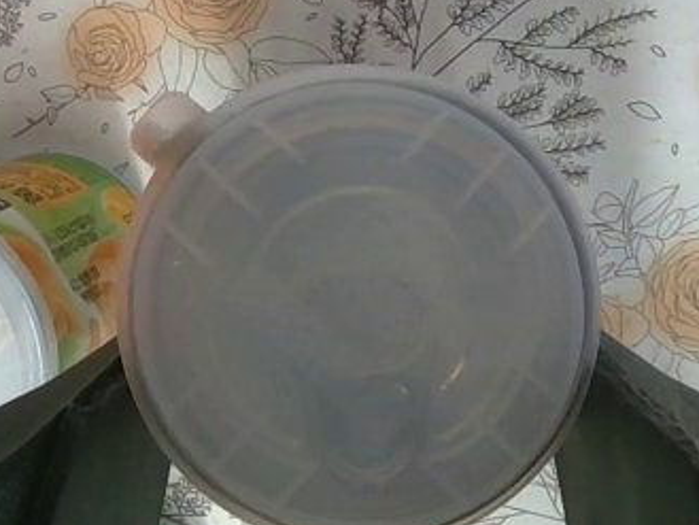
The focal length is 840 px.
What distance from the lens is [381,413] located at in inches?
4.32

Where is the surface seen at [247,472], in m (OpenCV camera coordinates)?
(-0.013, 0.028, 0.112)

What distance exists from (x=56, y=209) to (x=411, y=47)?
11.3 centimetres

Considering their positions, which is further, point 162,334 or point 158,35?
point 158,35

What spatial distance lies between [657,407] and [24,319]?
0.500 feet

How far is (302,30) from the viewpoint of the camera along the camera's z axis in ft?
0.826

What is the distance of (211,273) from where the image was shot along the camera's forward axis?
0.108 m

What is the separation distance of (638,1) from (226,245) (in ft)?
0.580

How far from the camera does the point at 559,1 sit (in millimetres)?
238

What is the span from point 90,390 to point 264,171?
0.035m

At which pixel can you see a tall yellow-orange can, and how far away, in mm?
[357,307], 108 mm

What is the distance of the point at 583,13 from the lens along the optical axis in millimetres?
238

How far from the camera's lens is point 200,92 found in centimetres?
26.2

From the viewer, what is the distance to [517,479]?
0.369ft

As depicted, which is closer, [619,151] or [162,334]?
[162,334]

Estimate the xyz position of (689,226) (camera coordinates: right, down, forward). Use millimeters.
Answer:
(103, -11, 250)

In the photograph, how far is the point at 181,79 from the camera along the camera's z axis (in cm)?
26.2

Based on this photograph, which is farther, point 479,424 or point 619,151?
point 619,151
